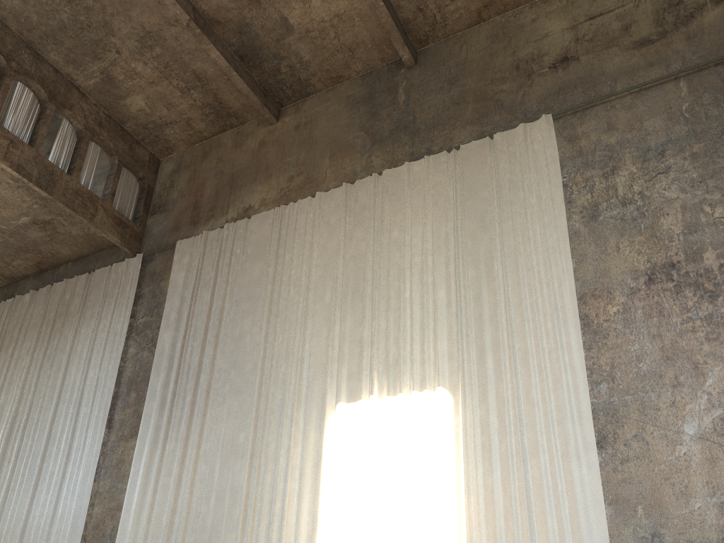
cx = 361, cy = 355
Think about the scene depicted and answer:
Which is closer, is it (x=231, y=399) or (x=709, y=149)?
(x=709, y=149)

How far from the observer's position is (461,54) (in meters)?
11.3

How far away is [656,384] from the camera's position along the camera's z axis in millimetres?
7378

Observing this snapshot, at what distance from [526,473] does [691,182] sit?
4.44m

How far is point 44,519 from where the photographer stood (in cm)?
1137

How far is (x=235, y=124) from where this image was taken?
13770mm

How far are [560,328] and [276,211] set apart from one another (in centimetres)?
606

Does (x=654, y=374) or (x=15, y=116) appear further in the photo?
(x=15, y=116)

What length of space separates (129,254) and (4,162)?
322cm

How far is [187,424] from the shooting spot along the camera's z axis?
10.6 metres

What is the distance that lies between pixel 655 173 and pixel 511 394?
3.67 meters

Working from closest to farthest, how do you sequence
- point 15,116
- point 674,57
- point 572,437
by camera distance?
point 572,437 → point 674,57 → point 15,116

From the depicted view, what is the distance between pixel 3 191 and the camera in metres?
12.7

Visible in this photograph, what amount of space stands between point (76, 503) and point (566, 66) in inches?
441

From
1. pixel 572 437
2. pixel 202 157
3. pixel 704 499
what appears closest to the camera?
pixel 704 499

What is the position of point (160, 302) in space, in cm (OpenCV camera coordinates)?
(-409, -108, 1264)

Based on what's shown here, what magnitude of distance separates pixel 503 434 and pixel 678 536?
86.9 inches

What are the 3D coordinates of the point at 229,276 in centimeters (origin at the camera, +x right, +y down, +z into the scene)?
(-249, -148, 1169)

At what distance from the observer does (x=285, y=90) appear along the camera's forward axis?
507 inches

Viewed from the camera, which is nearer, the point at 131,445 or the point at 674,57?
the point at 674,57

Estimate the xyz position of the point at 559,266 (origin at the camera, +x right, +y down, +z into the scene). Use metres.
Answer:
(2.68, -1.21, 8.42)

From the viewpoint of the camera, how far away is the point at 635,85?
9.06 meters

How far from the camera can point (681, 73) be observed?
8914 mm
